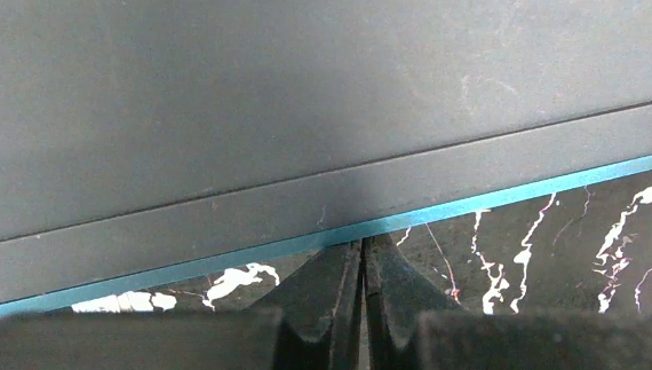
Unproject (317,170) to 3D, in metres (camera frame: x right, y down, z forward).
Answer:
(-0.001, -0.003, 0.099)

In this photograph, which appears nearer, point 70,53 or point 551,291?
point 70,53

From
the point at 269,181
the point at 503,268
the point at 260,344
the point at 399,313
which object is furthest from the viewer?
the point at 503,268

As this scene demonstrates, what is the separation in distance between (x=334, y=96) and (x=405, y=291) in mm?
37

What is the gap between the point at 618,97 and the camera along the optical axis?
0.334 ft

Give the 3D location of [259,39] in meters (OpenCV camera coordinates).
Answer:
(-0.011, -0.024, 0.083)

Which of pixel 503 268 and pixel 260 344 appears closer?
pixel 260 344

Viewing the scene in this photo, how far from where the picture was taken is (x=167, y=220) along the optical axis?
0.098 m

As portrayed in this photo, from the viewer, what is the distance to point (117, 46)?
0.264 ft

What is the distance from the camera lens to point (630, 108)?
10.4 centimetres

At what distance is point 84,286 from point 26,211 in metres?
0.020

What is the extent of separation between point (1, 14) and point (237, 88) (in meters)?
0.035

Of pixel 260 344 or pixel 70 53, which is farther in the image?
pixel 70 53

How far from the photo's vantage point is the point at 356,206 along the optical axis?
10.6 cm

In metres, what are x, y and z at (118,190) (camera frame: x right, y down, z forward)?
(-0.037, 0.001, 0.093)

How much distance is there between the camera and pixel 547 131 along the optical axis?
0.339ft

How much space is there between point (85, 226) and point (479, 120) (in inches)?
3.11

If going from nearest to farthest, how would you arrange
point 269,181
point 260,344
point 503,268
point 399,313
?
point 260,344 < point 399,313 < point 269,181 < point 503,268

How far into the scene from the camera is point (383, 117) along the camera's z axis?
9.5 cm

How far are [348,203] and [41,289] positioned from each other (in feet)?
0.204

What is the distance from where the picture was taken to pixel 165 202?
3.78 inches

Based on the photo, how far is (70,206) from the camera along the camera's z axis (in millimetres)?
93
